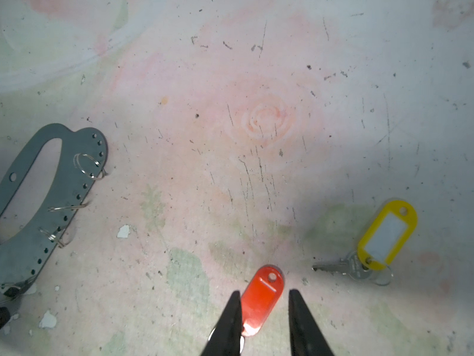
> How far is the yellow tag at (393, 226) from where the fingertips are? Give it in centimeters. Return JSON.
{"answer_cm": 10}
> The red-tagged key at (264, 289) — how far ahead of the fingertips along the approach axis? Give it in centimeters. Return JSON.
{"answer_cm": 4}
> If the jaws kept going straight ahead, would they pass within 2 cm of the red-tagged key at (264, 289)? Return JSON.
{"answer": false}
